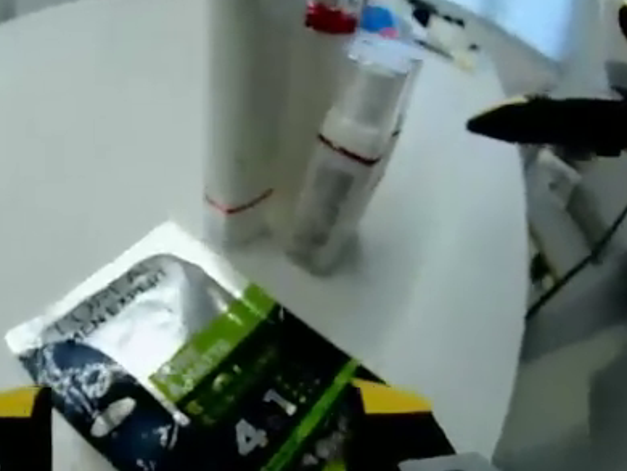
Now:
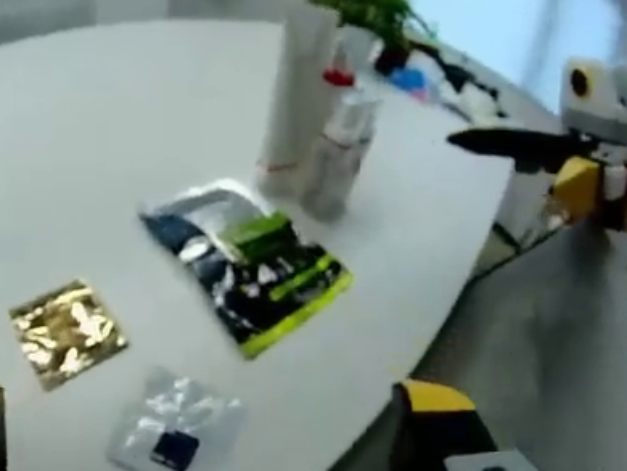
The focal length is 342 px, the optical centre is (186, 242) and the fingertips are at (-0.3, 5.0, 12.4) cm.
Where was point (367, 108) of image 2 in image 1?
[399, 82]
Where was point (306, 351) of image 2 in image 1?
out of view
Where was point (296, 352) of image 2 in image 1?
out of view
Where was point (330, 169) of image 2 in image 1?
[349, 203]
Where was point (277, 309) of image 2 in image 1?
out of view
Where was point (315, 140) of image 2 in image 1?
[314, 150]
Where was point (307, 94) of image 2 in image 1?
[283, 58]
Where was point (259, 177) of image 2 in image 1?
[213, 221]
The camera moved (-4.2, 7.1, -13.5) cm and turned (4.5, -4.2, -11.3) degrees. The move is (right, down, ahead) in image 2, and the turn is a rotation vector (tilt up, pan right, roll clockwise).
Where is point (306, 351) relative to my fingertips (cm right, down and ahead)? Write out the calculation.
Same point in image 1: out of view, so can't triangulate
Depth ≈ 21.2 cm
Right of the camera ≈ 8.1 cm
Down from the camera ≈ 7.3 cm
Offset = (right, down, depth) − fingertips = (8.1, 7.3, 21.2) − (-0.3, 5.0, 12.4) = (8.4, 2.3, 8.8) cm
If I closed now, would that point be between the fingertips? no
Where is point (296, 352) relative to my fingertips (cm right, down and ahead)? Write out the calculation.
Same point in image 1: out of view, so can't triangulate
Depth ≈ 21.1 cm
Right of the camera ≈ 7.3 cm
Down from the camera ≈ 7.3 cm
Offset = (right, down, depth) − fingertips = (7.3, 7.3, 21.1) − (-0.3, 5.0, 12.4) = (7.6, 2.3, 8.7) cm
If I closed now, would that point be between the fingertips? no
